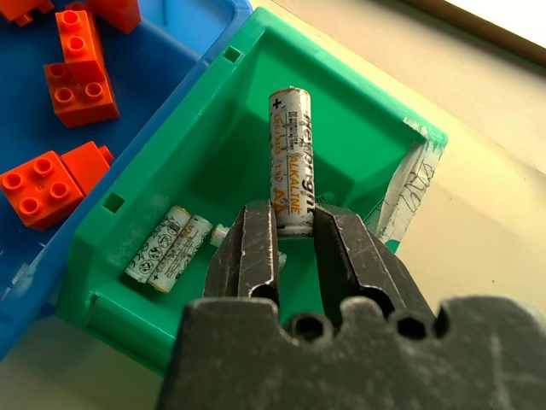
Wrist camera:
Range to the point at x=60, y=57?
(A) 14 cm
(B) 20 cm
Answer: (B)
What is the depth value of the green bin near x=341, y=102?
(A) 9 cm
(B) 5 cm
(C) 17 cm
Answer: (C)
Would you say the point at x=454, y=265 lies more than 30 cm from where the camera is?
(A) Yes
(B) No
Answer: (B)
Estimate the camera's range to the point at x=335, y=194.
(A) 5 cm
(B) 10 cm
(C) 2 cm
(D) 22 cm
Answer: (D)
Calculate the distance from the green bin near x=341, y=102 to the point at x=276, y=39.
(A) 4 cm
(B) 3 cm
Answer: (A)
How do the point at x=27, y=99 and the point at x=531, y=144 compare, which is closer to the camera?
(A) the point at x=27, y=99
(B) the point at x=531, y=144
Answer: (A)
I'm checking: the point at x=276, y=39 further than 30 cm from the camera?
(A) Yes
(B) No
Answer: (B)
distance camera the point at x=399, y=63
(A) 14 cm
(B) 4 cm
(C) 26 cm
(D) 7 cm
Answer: (C)
